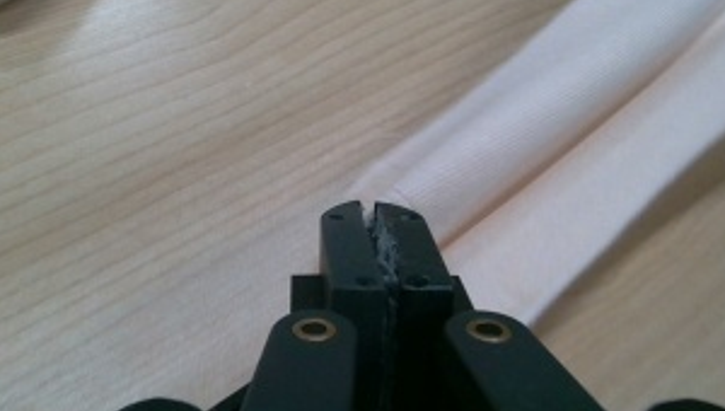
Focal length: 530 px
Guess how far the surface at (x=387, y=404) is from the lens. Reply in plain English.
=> The surface at (x=387, y=404) lies at roughly 8.3 cm from the camera.
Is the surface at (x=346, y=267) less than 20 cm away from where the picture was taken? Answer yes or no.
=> yes
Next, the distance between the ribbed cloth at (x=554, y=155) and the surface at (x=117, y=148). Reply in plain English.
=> The actual distance between the ribbed cloth at (x=554, y=155) and the surface at (x=117, y=148) is close to 12.2 cm.
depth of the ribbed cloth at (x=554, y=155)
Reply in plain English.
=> The distance from the camera to the ribbed cloth at (x=554, y=155) is 15.6 cm.
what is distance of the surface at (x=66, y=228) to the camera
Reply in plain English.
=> The distance from the camera to the surface at (x=66, y=228) is 12.4 cm.
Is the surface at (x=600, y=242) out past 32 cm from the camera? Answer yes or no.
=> no
